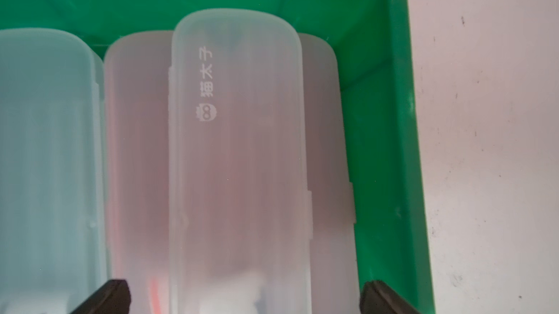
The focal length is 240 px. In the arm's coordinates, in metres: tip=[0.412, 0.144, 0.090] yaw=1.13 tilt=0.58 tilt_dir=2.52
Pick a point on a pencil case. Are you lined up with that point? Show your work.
Pencil case: at (237, 147)
Spot straight below the gripper: (246, 263)
Error right in the image ≈ -0.005 m
Error up in the image ≈ 0.061 m
Image right, in the arm's axes = (cos(yaw), sin(yaw)) = (cos(1.13), sin(1.13)) = (0.427, 0.904)
Image up, in the arm's axes = (-sin(yaw), cos(yaw)) = (-0.904, 0.427)
Move = error right · image right + error up · image up = -0.005 · (0.427, 0.904) + 0.061 · (-0.904, 0.427) = (-0.057, 0.022) m
New position = tip + move = (0.412, 0.144) + (-0.057, 0.022) = (0.355, 0.166) m
Distance to move = √((-0.057)² + 0.022²) = 0.061 m
Lined up (within 0.02 m)? 0.061 ≥ 0.02, so no
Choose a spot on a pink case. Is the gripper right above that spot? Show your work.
Pink case: at (137, 167)
Spot straight below the gripper: (246, 263)
Error right in the image ≈ -0.066 m
Error up in the image ≈ 0.050 m
Image right, in the arm's axes = (cos(yaw), sin(yaw)) = (cos(1.13), sin(1.13)) = (0.427, 0.904)
Image up, in the arm's axes = (-sin(yaw), cos(yaw)) = (-0.904, 0.427)
Move = error right · image right + error up · image up = -0.066 · (0.427, 0.904) + 0.050 · (-0.904, 0.427) = (-0.073, -0.038) m
New position = tip + move = (0.412, 0.144) + (-0.073, -0.038) = (0.339, 0.106) m
Distance to move = √((-0.073)² + (-0.038)²) = 0.082 m
Lined up (within 0.02 m)? 0.082 ≥ 0.02, so no
